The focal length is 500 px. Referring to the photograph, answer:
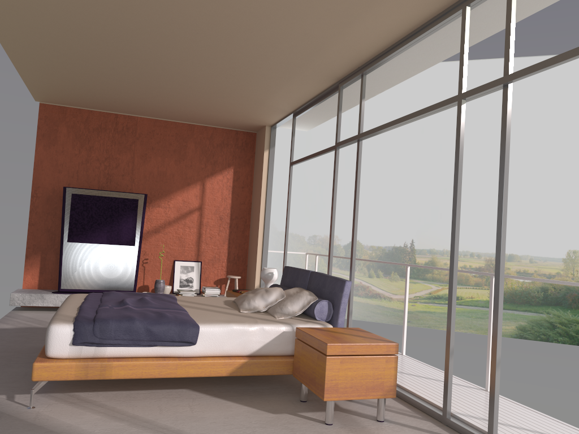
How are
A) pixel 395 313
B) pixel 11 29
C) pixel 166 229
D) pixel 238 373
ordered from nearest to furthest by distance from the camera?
pixel 238 373 → pixel 11 29 → pixel 166 229 → pixel 395 313

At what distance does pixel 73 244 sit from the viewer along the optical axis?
746 centimetres

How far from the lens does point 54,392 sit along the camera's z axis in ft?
12.3

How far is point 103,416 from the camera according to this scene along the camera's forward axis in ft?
11.0

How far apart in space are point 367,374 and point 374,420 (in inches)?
14.9

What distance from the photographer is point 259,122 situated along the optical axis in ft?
26.8

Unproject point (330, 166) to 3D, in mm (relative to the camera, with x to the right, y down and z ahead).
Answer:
(2094, -2585, 25613)

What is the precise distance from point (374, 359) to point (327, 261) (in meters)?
21.9

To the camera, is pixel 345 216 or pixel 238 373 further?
pixel 345 216

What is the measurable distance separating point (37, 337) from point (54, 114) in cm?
380

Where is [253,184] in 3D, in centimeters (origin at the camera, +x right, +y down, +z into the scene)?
(-64, -57, 886)

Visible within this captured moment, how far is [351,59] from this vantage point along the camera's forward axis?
517cm

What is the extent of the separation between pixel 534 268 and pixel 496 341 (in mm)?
21092

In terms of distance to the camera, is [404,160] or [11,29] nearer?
[11,29]

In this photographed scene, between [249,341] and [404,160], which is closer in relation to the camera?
[249,341]

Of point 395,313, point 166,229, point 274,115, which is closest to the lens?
point 274,115

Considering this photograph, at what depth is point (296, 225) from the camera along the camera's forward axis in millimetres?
26025

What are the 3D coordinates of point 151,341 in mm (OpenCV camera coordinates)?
(-1022, 921, 3706)

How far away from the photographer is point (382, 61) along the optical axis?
16.3 feet

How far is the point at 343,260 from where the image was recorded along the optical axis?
82.2ft

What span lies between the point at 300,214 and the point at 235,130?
17335mm

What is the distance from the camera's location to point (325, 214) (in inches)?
1005

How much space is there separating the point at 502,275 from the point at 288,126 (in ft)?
18.3
